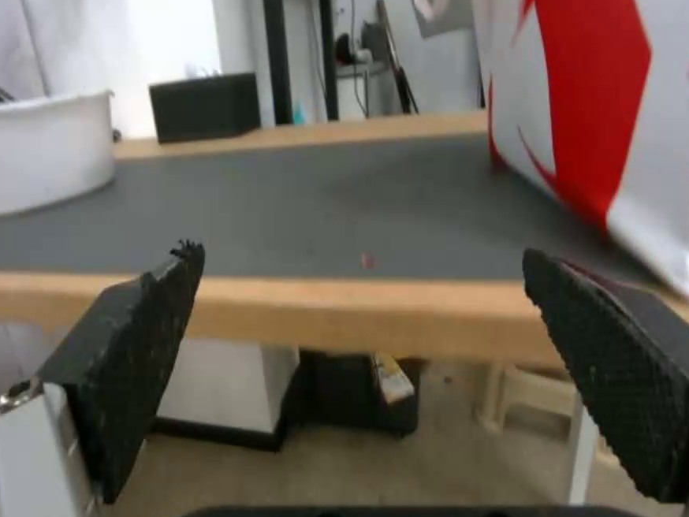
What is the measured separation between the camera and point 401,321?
220 millimetres

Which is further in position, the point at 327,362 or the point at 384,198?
the point at 327,362

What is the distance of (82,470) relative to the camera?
0.222 feet

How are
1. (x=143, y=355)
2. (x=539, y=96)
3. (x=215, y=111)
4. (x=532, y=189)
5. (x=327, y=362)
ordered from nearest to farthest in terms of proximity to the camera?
(x=143, y=355)
(x=539, y=96)
(x=532, y=189)
(x=215, y=111)
(x=327, y=362)

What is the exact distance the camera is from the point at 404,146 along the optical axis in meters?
0.55

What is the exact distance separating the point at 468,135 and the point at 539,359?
1.319ft

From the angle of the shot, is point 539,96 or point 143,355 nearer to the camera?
point 143,355

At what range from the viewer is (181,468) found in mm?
1196

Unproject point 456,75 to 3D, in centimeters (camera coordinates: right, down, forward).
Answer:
(87.4, -107.6, 302.3)

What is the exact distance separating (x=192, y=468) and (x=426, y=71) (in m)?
2.71

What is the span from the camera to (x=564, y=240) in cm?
25.5

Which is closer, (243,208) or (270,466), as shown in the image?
(243,208)

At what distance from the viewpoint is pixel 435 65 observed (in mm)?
3038

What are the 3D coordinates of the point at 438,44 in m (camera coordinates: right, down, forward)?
(0.728, -1.238, 2.973)

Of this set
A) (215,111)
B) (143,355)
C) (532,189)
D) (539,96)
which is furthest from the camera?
(215,111)

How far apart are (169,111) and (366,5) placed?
8.422 feet

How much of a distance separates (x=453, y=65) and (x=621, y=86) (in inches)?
121.84

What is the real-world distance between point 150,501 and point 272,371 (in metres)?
0.45

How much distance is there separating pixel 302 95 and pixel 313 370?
2.368 feet

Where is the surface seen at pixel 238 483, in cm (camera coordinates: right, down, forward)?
(-31.4, 50.1, 113.5)

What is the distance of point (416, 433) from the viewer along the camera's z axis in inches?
48.80

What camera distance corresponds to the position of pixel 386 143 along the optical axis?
1.877 feet

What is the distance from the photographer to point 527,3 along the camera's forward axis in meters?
0.24
